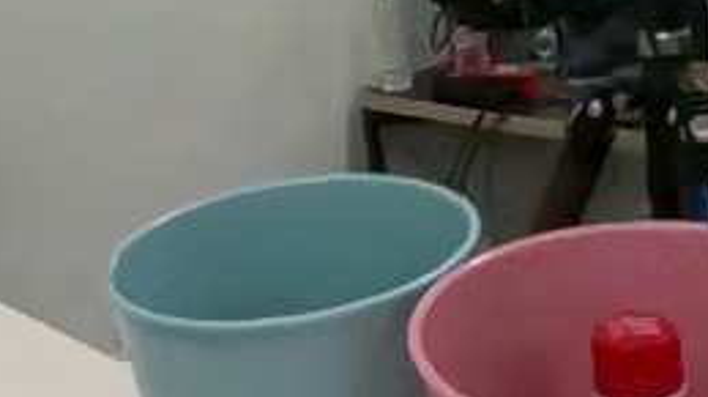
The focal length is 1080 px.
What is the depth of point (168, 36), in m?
1.721
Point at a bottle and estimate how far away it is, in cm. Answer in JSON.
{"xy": [635, 373], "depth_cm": 33.9}
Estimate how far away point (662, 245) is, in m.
0.439
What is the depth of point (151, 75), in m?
1.716
